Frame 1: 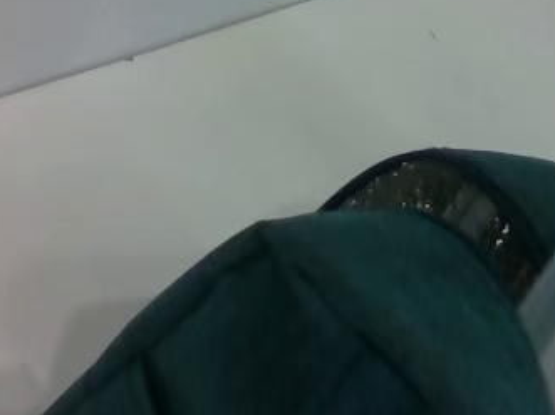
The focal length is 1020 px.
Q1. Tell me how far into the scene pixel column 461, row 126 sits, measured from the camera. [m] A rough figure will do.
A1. 0.53m

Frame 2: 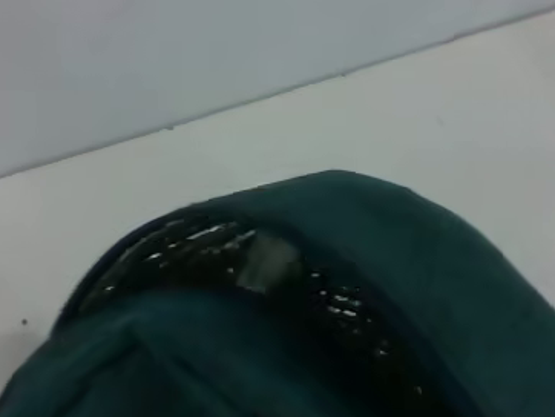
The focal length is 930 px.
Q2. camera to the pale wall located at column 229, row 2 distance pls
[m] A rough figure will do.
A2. 0.41m

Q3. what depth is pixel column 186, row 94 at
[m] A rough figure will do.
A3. 0.46m

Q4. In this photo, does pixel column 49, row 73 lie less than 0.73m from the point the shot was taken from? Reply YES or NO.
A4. YES

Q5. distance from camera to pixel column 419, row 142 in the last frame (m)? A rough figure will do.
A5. 0.55m

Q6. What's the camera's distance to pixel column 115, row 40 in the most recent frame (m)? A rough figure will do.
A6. 0.38m

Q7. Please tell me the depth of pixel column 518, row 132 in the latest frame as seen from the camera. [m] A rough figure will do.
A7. 0.59m

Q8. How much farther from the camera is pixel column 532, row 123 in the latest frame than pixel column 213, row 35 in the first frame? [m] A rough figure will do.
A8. 0.11m

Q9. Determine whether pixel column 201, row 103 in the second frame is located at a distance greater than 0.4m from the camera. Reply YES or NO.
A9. YES

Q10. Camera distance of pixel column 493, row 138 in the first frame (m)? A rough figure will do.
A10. 0.54m

